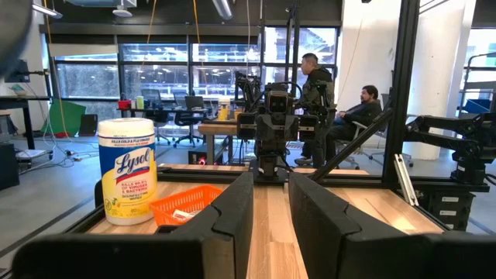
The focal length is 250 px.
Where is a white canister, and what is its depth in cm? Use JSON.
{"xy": [126, 134], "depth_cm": 49.3}
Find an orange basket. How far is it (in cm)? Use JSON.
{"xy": [190, 201], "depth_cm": 57.3}
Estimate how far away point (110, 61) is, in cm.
472.8
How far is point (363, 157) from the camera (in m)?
4.021
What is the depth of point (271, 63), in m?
4.472
